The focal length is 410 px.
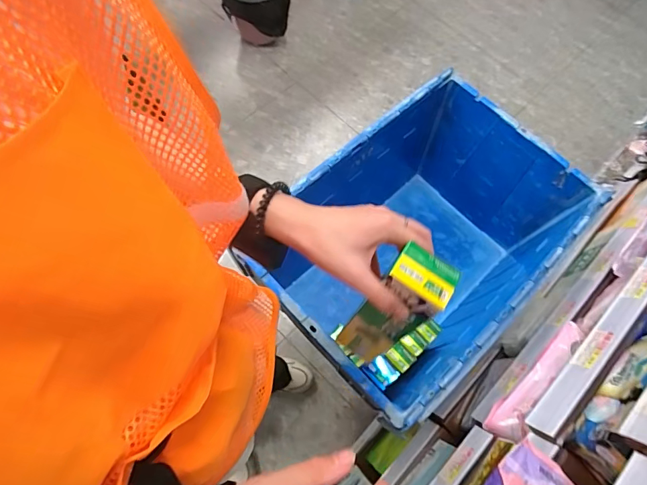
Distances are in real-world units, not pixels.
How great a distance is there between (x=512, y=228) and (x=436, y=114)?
32.7cm

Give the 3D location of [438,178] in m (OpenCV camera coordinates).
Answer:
(0.305, -0.169, 1.055)

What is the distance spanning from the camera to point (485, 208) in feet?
3.278

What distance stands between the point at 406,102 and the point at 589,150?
1.329 m

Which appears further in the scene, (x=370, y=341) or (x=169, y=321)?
(x=370, y=341)

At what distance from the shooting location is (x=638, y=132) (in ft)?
4.499

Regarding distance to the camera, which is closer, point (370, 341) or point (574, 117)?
point (370, 341)

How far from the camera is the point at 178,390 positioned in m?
0.306

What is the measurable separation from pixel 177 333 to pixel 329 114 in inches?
62.72

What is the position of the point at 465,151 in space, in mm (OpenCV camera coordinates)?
(332, -213, 927)

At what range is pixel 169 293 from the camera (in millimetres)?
255

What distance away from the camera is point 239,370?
430 mm

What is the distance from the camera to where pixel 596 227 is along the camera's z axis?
1033mm

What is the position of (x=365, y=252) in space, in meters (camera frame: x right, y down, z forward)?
(0.039, 0.009, 0.364)

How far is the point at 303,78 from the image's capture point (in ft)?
6.052

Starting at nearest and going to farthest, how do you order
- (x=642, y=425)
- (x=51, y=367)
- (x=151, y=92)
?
(x=51, y=367)
(x=151, y=92)
(x=642, y=425)

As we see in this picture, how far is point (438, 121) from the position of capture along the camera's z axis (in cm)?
91.9

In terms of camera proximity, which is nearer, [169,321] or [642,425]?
[169,321]

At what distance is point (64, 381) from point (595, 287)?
2.666 feet

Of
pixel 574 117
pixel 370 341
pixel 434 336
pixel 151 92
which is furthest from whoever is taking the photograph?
pixel 574 117

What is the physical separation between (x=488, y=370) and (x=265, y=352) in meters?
0.598

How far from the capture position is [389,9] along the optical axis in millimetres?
1991

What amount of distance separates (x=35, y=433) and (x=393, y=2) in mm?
2284
